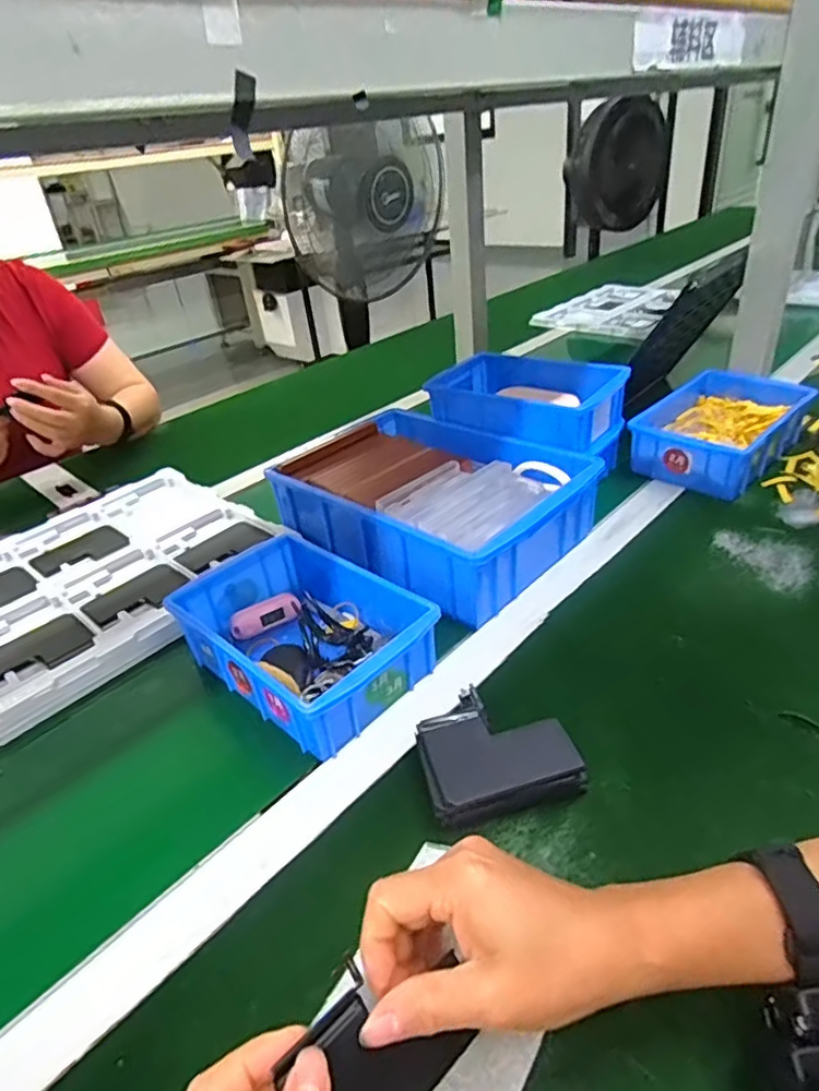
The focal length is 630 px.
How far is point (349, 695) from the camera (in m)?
0.486
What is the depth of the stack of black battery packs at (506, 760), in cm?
42.5
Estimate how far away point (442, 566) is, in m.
0.619
